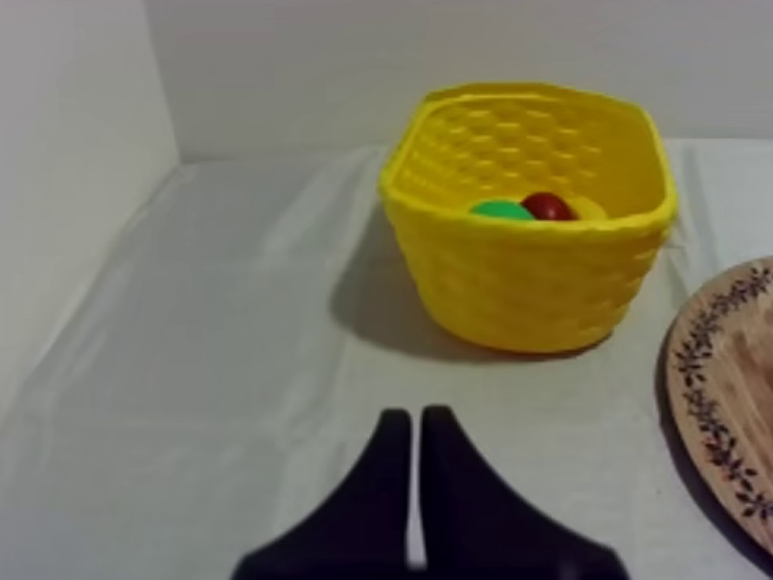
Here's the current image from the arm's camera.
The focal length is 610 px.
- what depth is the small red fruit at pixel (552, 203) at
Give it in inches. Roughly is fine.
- Estimated at 19 in.
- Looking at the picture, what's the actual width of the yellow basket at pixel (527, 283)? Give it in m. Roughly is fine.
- The yellow basket at pixel (527, 283): about 0.18 m.
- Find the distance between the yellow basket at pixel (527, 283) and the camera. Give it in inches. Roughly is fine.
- About 14 in from the camera.
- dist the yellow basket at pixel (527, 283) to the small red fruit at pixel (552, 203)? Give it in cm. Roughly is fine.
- Straight line: 14 cm.
